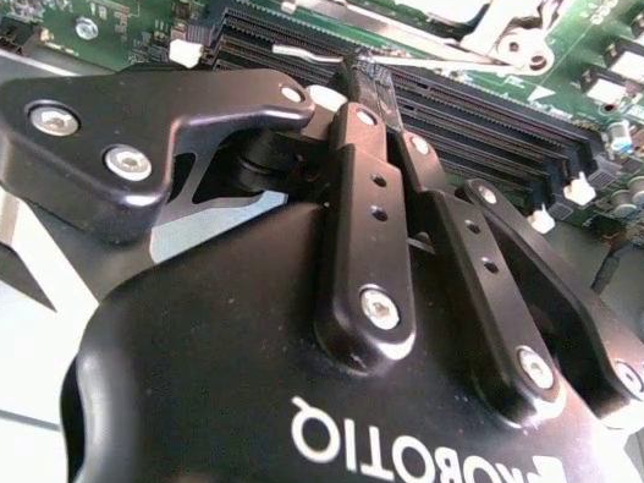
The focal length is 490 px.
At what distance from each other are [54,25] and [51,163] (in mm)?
113

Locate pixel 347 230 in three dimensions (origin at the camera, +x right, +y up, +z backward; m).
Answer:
(0.004, 0.002, -0.082)

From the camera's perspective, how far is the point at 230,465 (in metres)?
0.054

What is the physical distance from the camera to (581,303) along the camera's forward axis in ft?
0.327

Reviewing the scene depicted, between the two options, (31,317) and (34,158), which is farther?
(31,317)

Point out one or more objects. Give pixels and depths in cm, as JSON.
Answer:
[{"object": "thin metal lever", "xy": [455, 62], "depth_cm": 14.7}]

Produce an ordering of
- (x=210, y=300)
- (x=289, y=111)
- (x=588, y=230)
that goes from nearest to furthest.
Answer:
(x=210, y=300), (x=289, y=111), (x=588, y=230)

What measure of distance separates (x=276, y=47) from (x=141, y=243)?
8.9 cm

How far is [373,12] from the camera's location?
133 millimetres

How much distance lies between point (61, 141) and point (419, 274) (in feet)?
0.213

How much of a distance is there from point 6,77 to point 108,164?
121mm

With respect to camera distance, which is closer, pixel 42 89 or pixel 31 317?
pixel 42 89

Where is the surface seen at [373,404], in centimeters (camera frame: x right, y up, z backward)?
(0.7, -2.2, -6.7)

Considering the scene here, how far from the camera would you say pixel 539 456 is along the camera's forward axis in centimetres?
7.3

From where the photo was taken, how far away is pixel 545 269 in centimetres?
10.5

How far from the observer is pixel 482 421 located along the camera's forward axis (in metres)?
0.073

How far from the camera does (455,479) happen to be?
0.065 m

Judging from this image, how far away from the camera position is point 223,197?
116 millimetres
